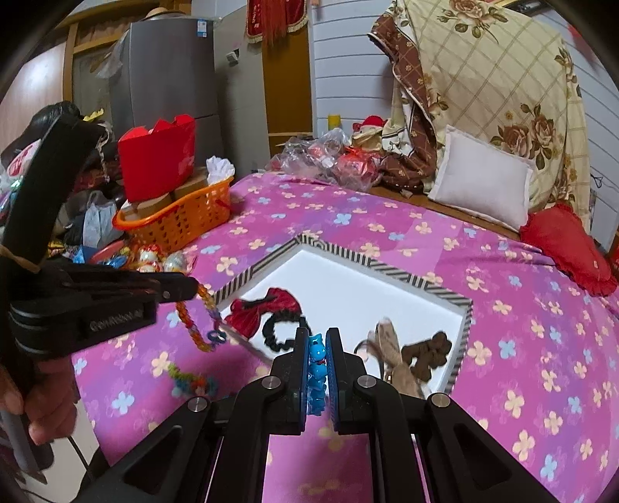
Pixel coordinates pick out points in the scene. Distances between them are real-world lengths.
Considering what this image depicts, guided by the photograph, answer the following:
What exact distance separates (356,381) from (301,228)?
1.651 ft

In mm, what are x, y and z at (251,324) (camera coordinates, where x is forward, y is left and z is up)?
(323, 84, -69)

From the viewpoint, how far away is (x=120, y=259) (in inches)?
13.89

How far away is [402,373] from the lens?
22.8cm

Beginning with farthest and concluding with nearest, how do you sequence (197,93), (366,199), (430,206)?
1. (197,93)
2. (430,206)
3. (366,199)

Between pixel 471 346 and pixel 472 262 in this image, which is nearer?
pixel 471 346

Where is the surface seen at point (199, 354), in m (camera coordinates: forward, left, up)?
(0.293, 0.156, -0.111)

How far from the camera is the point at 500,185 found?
63.0cm

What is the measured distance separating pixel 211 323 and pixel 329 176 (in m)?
0.725

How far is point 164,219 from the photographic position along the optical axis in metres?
0.433

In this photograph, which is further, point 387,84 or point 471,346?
point 387,84

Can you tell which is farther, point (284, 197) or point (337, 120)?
point (337, 120)

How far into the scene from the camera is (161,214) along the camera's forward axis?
410 mm

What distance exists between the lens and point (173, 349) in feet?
0.971

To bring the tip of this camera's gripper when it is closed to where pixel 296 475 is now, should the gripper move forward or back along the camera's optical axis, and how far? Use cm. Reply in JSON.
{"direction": "forward", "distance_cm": 4.5}

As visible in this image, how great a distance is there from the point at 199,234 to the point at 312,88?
1036 millimetres

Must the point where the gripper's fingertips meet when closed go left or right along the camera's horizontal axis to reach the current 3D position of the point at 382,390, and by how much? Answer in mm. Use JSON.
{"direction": "right", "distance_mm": 21}

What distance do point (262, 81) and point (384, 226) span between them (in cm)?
128.9

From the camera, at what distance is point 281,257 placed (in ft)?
1.398

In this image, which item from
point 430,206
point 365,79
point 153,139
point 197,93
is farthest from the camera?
point 197,93

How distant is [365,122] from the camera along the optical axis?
0.947 m

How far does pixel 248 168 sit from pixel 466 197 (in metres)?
1.421

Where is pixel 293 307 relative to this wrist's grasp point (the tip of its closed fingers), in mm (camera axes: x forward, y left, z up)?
(209, 26, -9)

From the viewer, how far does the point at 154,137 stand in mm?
348

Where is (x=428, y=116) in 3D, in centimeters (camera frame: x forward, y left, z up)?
(67.8, -44.5, 60.1)

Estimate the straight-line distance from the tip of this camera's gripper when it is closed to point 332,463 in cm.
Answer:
16.3

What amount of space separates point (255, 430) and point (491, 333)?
1.250 feet
